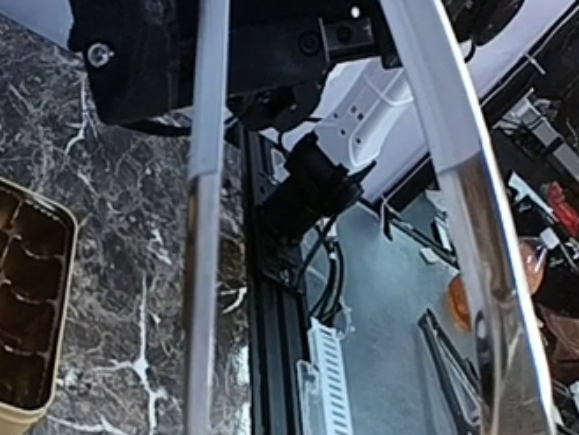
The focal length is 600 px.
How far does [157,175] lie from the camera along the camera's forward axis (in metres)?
0.653

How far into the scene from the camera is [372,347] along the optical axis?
2.336 feet

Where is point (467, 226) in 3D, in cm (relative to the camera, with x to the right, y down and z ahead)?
(3.1, 0.1, 10.3)

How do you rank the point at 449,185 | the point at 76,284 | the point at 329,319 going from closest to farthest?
the point at 449,185, the point at 76,284, the point at 329,319

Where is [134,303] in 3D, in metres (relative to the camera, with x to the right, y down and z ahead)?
(-0.131, 0.074, 0.500)

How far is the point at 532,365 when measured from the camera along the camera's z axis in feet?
0.321

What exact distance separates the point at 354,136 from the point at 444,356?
340 mm

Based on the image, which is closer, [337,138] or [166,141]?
[337,138]

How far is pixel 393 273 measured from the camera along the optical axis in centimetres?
88.7

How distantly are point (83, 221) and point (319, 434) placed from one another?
296mm

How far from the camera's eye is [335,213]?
675mm

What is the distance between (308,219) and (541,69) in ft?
1.468

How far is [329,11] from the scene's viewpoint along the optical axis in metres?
0.182

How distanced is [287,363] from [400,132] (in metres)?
0.464

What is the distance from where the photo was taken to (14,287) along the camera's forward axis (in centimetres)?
36.9

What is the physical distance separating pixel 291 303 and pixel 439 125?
564 millimetres

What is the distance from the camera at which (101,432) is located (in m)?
0.392

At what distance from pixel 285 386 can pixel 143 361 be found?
0.513ft

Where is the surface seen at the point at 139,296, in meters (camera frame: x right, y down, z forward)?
(-0.129, 0.069, 0.511)

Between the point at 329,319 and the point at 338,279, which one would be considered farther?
the point at 338,279

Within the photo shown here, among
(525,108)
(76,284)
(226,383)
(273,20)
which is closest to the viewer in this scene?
(273,20)

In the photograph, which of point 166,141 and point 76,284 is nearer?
point 76,284

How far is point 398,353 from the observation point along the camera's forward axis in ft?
2.438
